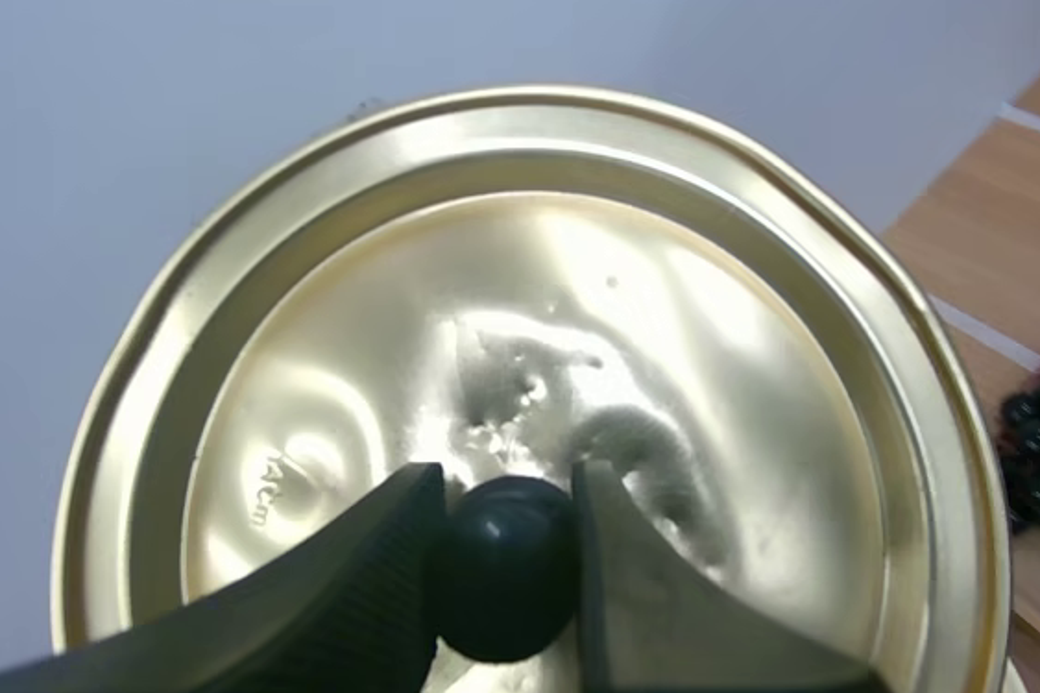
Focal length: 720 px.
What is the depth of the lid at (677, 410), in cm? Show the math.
Real span ≈ 16.5 cm
Edges: (119, 344), (988, 448)
Apparent span = √((988 - 119)² + (448 - 344)²) = 875 px
Distance = focal length × real span / apparent span = 720 × 16.5 / 875 = 13.6 cm
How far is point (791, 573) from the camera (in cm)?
13.7
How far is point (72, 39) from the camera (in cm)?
19.6
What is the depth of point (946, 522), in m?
0.128
